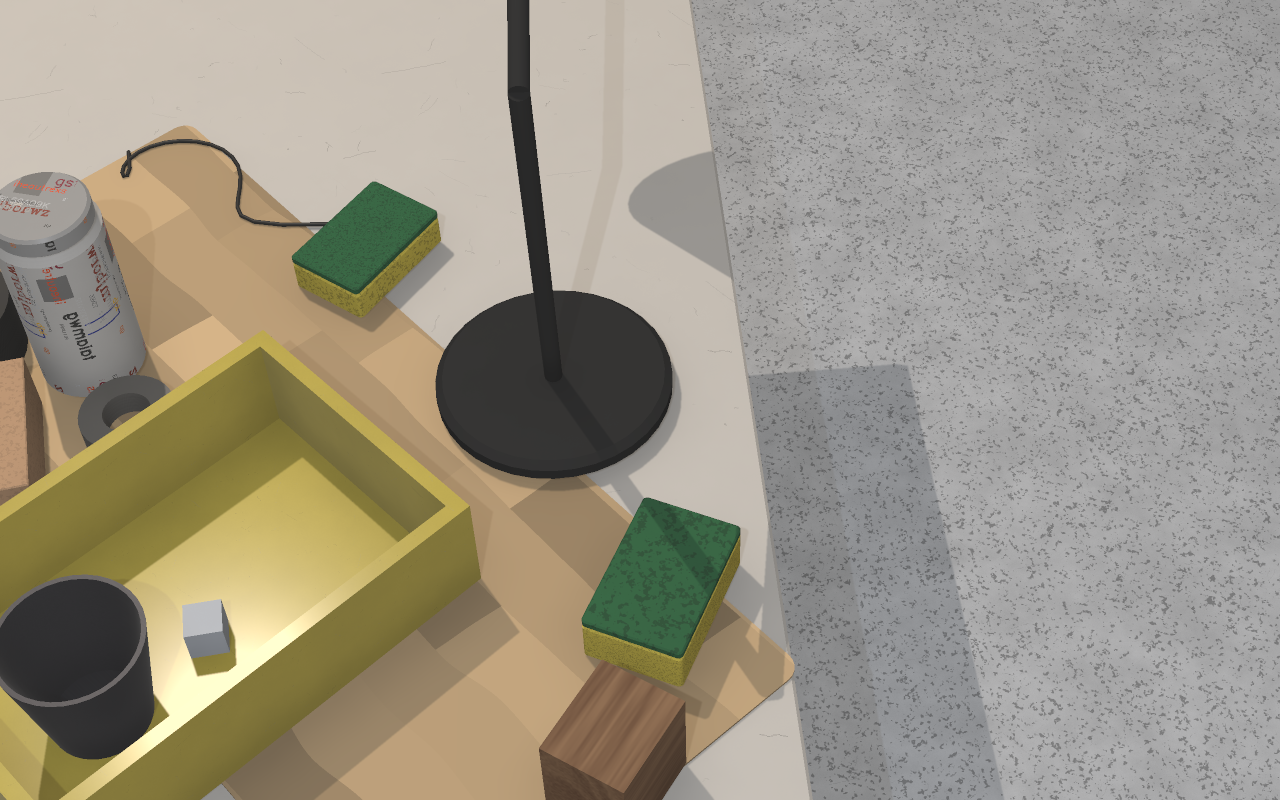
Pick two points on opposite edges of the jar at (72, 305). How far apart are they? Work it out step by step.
Real size: about 14.8 cm
Endpoints: (28, 175), (99, 385)
Apparent size = sqrt((99 - 28)^2 + (385 - 175)^2) = 222 px
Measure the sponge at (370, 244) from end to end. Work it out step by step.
Real size: about 9.7 cm
Endpoints: (317, 295), (416, 201)
Apparent size = sqrt((416 - 317)^2 + (295 - 201)^2) = 137 px
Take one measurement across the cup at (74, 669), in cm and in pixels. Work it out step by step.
Real size: about 10.5 cm
Endpoints: (65, 576), (84, 758)
Apparent size = sqrt((84 - 65)^2 + (758 - 576)^2) = 183 px
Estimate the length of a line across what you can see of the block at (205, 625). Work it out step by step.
Real size: about 3.2 cm
Endpoints: (201, 602), (210, 654)
Apparent size = sqrt((210 - 201)^2 + (654 - 602)^2) = 53 px
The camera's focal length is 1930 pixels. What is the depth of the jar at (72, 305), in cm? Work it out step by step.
Distance from the camera = focal length * real size / apparent size = 1930 * 14.8 / 222 = 128.7 cm
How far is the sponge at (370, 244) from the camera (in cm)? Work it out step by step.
Distance from the camera = focal length * real size / apparent size = 1930 * 9.7 / 137 = 136.6 cm
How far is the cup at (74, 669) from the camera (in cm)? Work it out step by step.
Distance from the camera = focal length * real size / apparent size = 1930 * 10.5 / 183 = 110.7 cm
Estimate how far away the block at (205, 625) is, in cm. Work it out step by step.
Distance from the camera = focal length * real size / apparent size = 1930 * 3.2 / 53 = 116.5 cm
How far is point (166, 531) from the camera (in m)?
1.222
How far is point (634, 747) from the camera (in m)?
1.040
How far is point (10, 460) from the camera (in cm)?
120.4
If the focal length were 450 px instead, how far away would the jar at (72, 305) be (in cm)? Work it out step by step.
Distance from the camera = focal length * real size / apparent size = 450 * 14.8 / 222 = 30.0 cm
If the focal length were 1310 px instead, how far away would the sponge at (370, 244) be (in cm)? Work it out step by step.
Distance from the camera = focal length * real size / apparent size = 1310 * 9.7 / 137 = 92.8 cm
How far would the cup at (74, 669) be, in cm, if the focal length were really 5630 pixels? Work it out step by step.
Distance from the camera = focal length * real size / apparent size = 5630 * 10.5 / 183 = 323.0 cm
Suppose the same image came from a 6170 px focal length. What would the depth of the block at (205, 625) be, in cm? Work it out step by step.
Distance from the camera = focal length * real size / apparent size = 6170 * 3.2 / 53 = 372.5 cm
